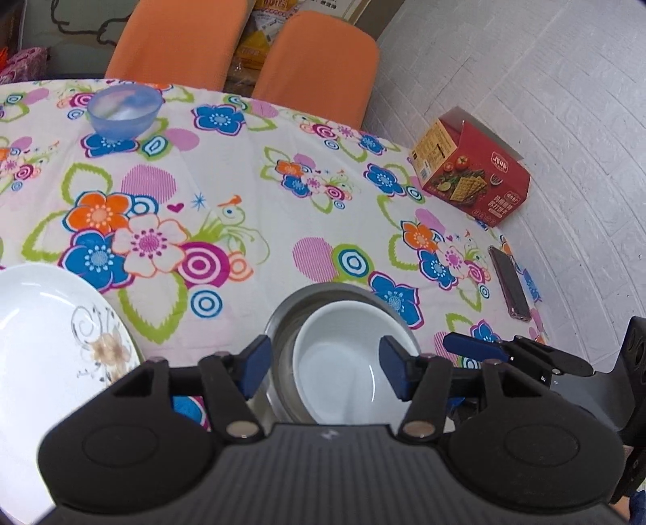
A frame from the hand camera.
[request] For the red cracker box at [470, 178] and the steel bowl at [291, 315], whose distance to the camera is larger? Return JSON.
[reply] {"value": "red cracker box"}
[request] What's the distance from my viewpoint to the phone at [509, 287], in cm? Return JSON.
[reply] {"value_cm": 50}
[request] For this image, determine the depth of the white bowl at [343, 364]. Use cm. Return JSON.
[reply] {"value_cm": 26}
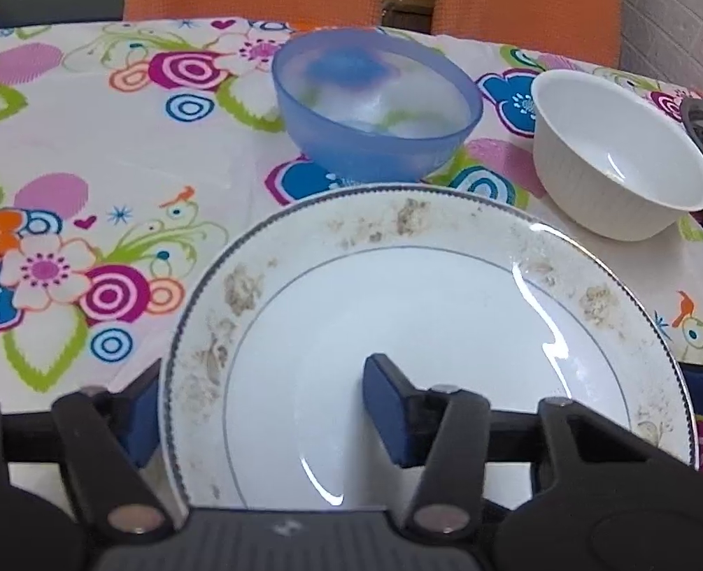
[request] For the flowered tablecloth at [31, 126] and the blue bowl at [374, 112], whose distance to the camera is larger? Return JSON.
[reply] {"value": "blue bowl"}
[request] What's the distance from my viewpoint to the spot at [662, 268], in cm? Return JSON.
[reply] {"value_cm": 25}
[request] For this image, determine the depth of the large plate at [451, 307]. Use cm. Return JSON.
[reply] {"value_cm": 19}
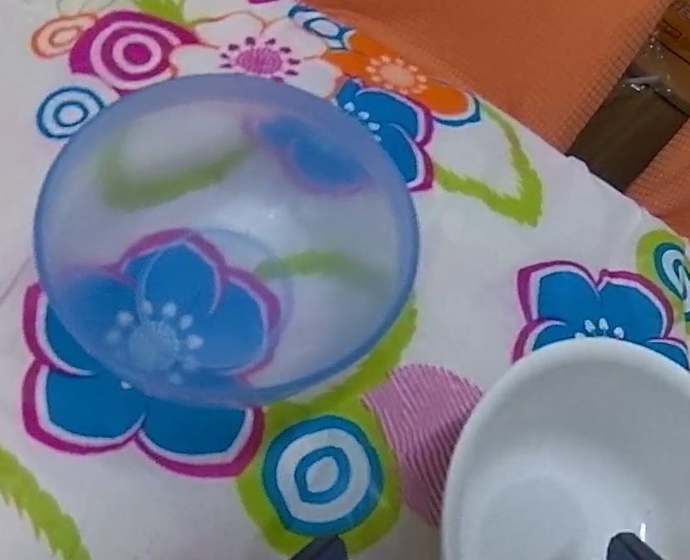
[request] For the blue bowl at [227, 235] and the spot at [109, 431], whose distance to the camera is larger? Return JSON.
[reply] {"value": "blue bowl at [227, 235]"}
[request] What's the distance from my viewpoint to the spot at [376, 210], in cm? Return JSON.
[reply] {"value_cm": 18}
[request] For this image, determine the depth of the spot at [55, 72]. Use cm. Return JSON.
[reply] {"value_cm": 22}
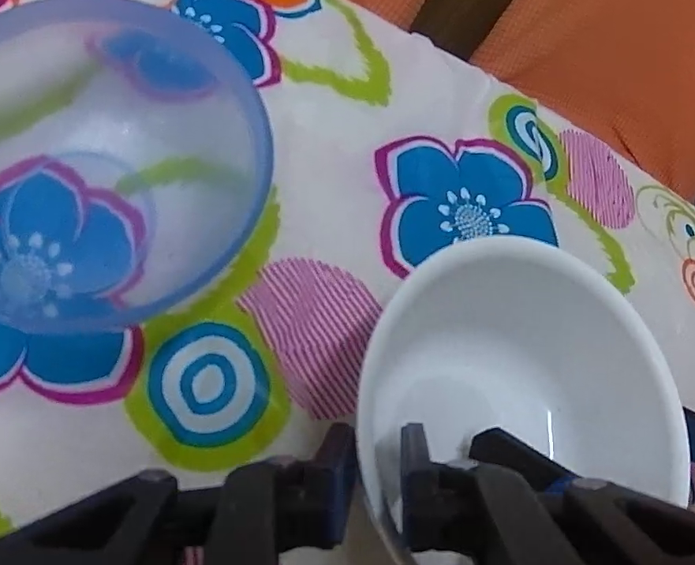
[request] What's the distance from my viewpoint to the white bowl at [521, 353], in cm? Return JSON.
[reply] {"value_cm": 18}
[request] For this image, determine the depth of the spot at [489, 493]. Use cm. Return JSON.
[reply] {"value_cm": 9}
